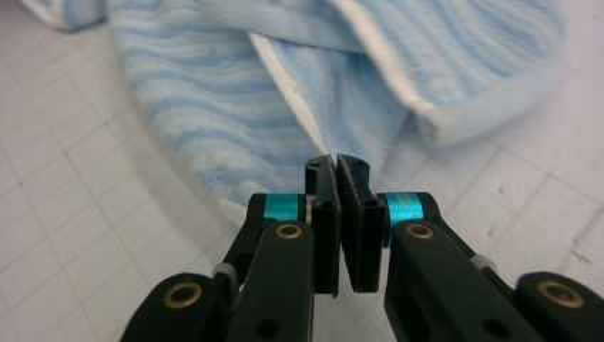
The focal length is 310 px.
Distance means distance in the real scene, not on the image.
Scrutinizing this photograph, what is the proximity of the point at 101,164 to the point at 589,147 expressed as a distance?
0.719 ft

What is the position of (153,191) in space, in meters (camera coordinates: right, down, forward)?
(-0.068, 0.010, 0.141)

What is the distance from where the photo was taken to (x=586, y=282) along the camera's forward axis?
10.3 cm

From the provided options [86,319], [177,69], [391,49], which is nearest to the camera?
[86,319]

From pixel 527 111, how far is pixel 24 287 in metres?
0.22

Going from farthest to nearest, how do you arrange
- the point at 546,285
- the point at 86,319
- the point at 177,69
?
1. the point at 177,69
2. the point at 86,319
3. the point at 546,285

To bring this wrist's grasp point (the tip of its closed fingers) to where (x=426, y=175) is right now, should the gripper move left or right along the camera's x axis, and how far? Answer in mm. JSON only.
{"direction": "right", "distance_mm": 44}

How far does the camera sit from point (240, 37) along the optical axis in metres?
0.17

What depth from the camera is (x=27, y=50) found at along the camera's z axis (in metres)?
0.21

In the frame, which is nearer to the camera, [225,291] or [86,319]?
[225,291]

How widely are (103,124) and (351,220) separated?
0.15 metres

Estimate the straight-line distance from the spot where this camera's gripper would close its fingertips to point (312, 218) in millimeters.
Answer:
36

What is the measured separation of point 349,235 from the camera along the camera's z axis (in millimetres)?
86

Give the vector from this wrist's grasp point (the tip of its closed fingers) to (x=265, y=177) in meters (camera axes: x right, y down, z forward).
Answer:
(-0.023, -0.004, 0.010)

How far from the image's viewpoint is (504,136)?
131 mm

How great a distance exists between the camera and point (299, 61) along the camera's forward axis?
0.497 feet

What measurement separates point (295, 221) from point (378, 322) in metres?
0.06

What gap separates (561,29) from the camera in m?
0.15

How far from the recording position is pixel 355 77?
14.8 cm

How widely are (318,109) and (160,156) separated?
0.263 feet

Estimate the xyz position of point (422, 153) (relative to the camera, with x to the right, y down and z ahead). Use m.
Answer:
(0.052, -0.008, 0.134)

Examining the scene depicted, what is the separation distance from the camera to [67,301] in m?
0.12

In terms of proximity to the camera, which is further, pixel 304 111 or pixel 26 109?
pixel 26 109

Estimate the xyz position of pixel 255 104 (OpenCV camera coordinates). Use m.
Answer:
(-0.023, -0.033, 0.156)

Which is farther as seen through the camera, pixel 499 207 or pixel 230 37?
pixel 230 37

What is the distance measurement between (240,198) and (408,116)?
7.8 cm

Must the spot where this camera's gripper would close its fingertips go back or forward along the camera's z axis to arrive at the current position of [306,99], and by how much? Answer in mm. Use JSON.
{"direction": "forward", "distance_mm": 25}
